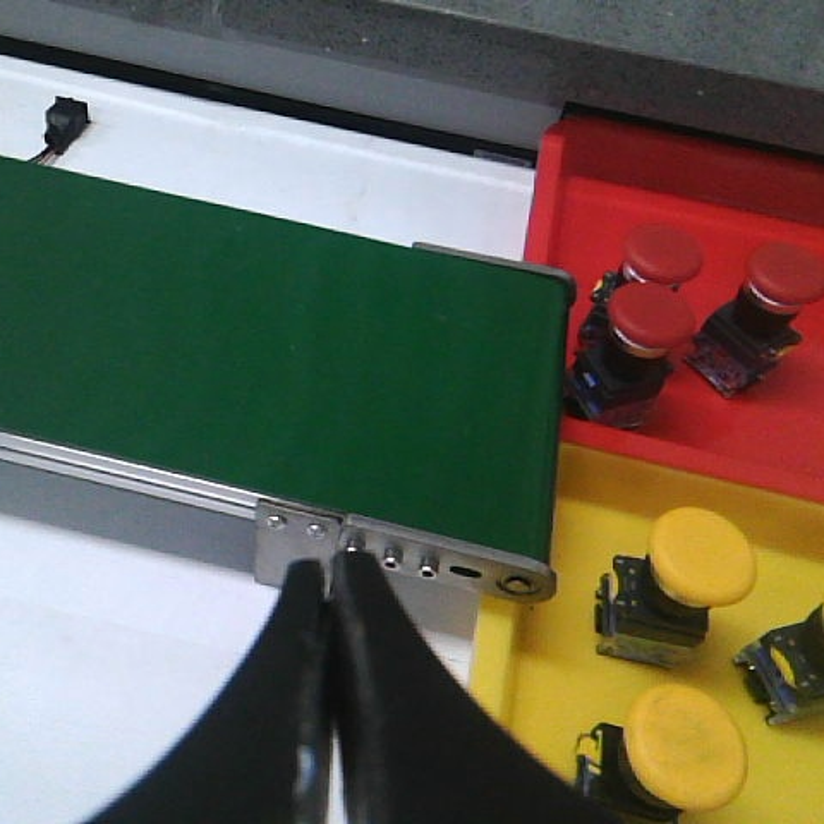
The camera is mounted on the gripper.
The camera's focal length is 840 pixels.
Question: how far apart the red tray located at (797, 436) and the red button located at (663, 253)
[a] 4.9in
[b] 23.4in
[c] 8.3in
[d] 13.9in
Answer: [a]

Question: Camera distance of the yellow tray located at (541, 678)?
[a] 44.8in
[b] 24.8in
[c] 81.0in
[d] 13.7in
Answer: [d]

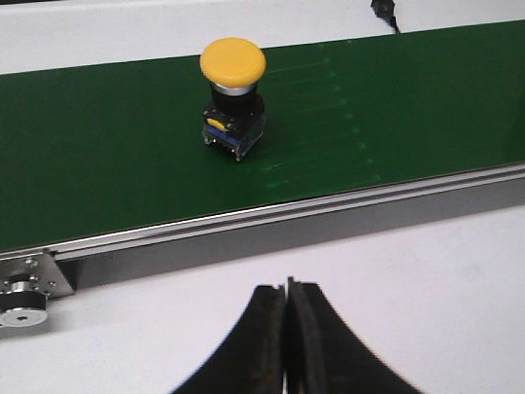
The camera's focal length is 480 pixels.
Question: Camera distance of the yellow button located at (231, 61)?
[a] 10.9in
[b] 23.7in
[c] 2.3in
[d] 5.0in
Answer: [a]

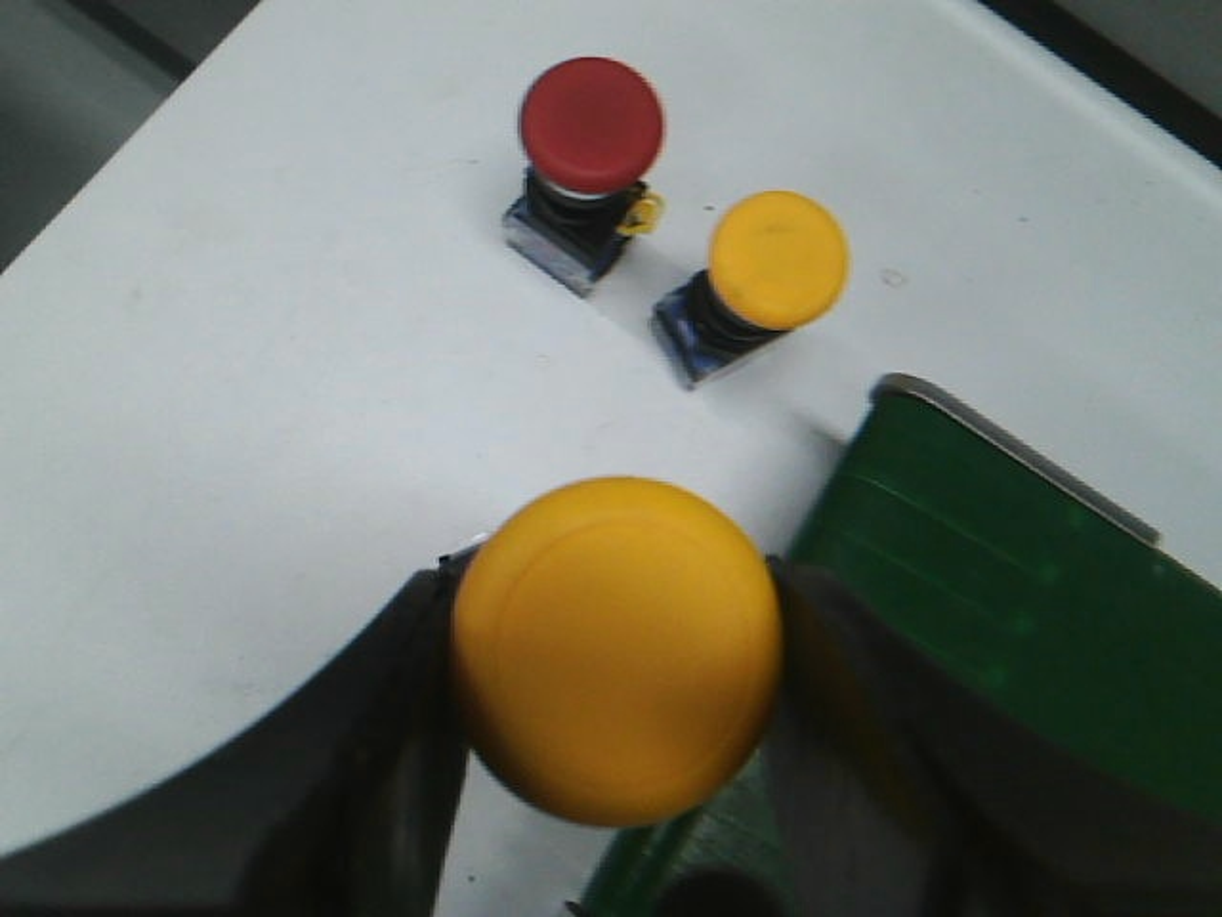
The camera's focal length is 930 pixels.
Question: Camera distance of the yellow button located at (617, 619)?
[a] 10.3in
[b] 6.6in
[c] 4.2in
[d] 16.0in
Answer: [c]

